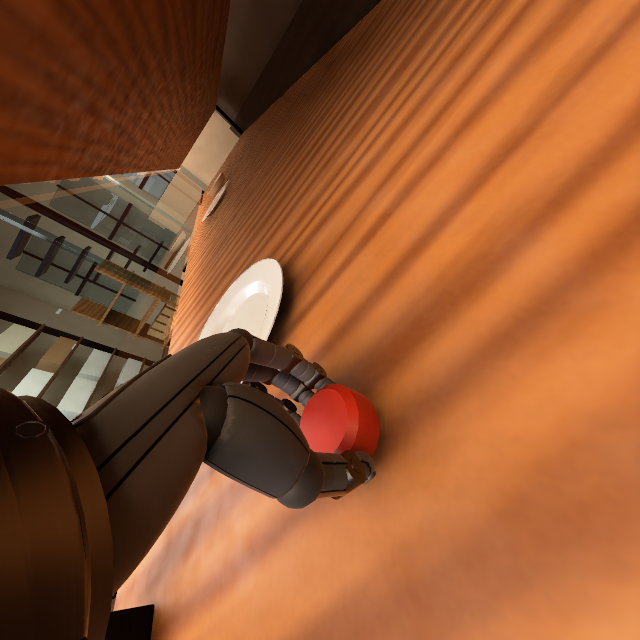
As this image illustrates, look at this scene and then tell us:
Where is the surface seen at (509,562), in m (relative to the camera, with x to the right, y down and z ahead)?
(0.065, 0.083, 0.088)

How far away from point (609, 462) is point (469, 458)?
0.042 meters

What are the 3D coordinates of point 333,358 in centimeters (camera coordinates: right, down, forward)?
(1.0, 3.0, 19.6)

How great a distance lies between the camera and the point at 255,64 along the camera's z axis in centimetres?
172.8

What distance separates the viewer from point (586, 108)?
14.3 centimetres

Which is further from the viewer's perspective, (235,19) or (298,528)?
(235,19)

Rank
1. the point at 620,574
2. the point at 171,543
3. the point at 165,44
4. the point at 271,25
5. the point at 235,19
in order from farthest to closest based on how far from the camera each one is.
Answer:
the point at 235,19, the point at 271,25, the point at 165,44, the point at 171,543, the point at 620,574

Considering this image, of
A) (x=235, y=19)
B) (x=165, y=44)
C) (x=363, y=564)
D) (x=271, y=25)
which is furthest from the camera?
(x=235, y=19)

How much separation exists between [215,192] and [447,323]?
1900 millimetres

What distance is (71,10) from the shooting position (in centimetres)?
38.8

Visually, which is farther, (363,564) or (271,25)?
(271,25)

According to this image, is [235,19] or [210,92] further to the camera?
[210,92]

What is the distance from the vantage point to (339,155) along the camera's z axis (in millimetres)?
391

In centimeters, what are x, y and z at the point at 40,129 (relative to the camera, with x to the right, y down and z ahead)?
(-52.5, -35.8, 48.0)

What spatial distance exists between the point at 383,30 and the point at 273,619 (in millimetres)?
900

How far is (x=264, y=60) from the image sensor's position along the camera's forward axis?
159.7cm

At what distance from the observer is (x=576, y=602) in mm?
75

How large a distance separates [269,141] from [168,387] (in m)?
1.264

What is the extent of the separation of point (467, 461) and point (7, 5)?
0.641 metres

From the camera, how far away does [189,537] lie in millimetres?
222

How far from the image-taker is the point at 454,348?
5.29 inches

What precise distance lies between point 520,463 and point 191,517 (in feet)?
0.881

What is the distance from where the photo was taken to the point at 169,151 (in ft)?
6.306
